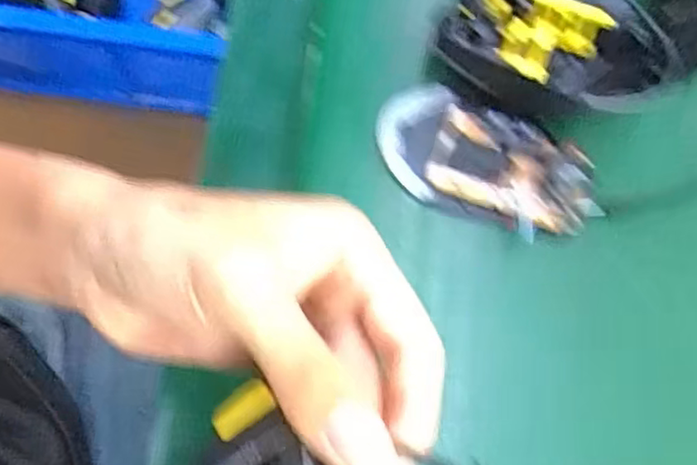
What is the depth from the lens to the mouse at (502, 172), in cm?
33.5
